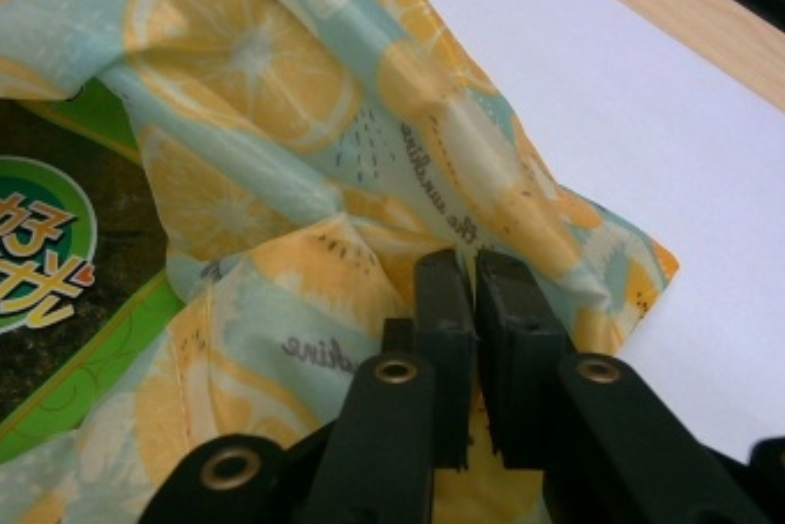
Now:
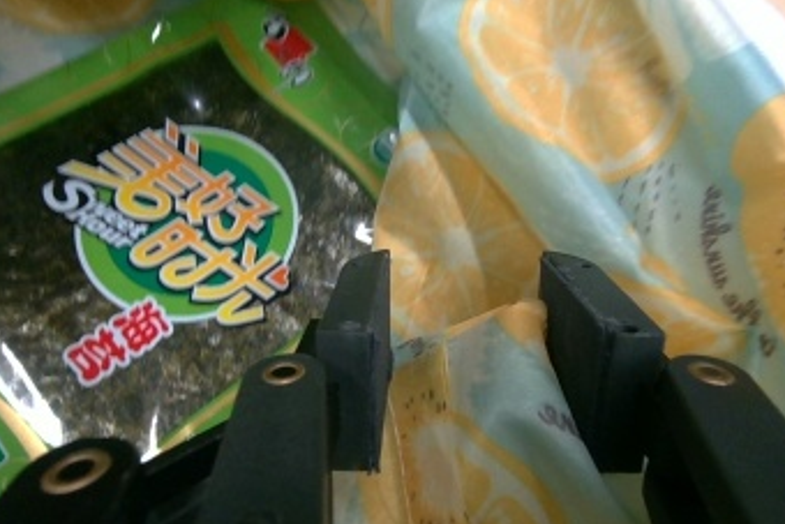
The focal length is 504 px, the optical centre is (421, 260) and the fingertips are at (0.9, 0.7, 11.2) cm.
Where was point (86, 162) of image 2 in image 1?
out of view
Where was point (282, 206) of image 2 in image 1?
[78, 213]
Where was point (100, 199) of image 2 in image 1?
out of view
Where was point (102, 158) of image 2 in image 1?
out of view
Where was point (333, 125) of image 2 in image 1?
[117, 131]
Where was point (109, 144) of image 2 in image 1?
out of view
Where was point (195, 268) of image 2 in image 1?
out of view
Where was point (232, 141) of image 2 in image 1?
[17, 164]
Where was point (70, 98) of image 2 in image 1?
out of view
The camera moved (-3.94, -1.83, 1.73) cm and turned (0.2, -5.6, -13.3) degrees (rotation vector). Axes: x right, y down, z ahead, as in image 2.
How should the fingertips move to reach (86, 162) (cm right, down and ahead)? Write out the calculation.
In image 1: out of view, so can't triangulate
Depth ≈ 12.0 cm
Right of the camera = (x − centre x) × depth ÷ focal length = (86 − 421) × 12.0 ÷ 504 = -8.0 cm
Down from the camera = (y − centre y) × depth ÷ focal length = (162 − 260) × 12.0 ÷ 504 = -2.3 cm
Offset = (right, down, depth) − fingertips = (-8.0, -2.3, 12.0) − (0.9, 0.7, 11.2) = (-8.9, -3.0, 0.8) cm
Would closing now pinch that exact spot? no
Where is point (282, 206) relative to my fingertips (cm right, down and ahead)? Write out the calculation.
In image 1: (78, 213)
Lens distortion: small
Corrected for the turn = (78, 213) rotated by (-0.2, 5.6, 13.3) degrees = (164, 150)
Shift in x = 164 − 282 = -118 px
Pixels from centre = 164 − 421 = -257 px
Depth = (focal length × move right − pixels from centre × move ahead) ÷ shift = (504 × (-3.94) − (-257) × 1.73) ÷ (-118) = (-1985.76 − (-444.61)) ÷ (-118) = -1541.15 ÷ (-118) = 13.1 cm
Right of the camera = (x − centre x) × depth ÷ focal length = (282 − 421) × 13.1 ÷ 504 = -3.6 cm
Down from the camera = (y − centre y) × depth ÷ focal length = (206 − 260) × 13.1 ÷ 504 = -1.4 cm
Offset = (right, down, depth) − fingertips = (-3.6, -1.4, 13.1) − (0.9, 0.7, 11.2) = (-4.5, -2.1, 1.9) cm
Would closing now pinch that exact spot? no
